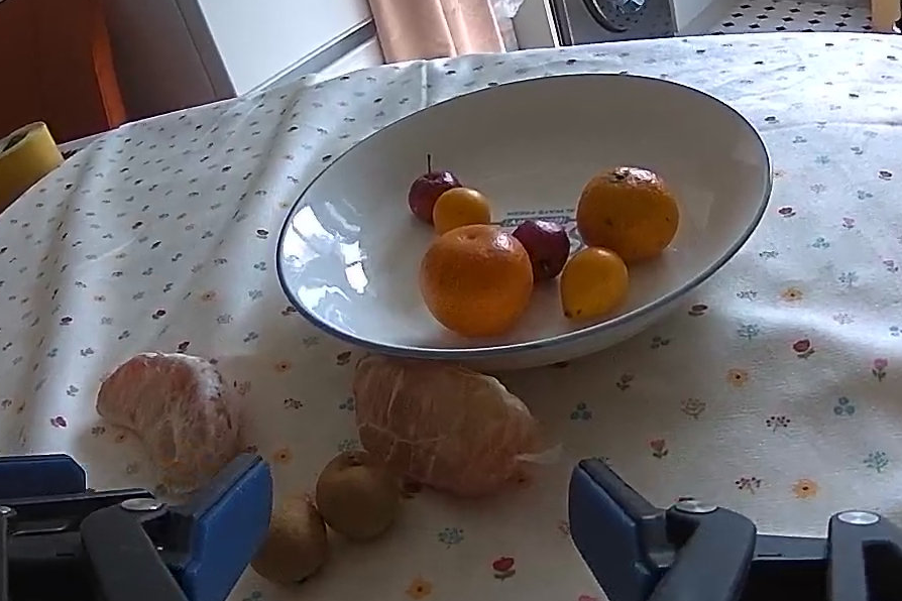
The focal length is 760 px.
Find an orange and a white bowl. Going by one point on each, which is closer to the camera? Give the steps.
Orange: at (477, 281), depth ≈ 26.9 cm
White bowl: at (528, 144), depth ≈ 37.7 cm
Compare the depths: 26.9 < 37.7
Closer to the camera: orange
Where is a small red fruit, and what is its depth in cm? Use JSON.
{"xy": [545, 240], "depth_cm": 29.0}
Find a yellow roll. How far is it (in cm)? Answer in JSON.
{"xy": [29, 153], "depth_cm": 61.1}
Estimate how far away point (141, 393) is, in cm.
30.5
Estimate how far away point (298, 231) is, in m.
0.33
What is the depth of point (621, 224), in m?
0.28
